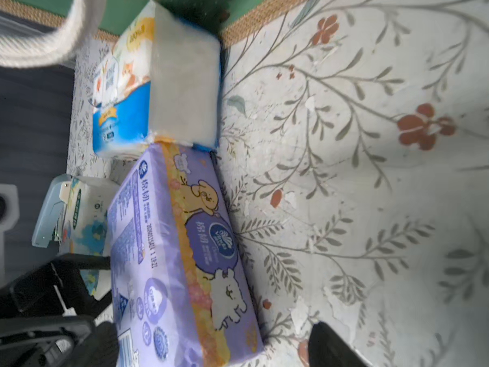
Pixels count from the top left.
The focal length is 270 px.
Measured at the fingertips, my distance to the cartoon-printed white tissue pack seen at (155, 85) is fifteen centimetres.
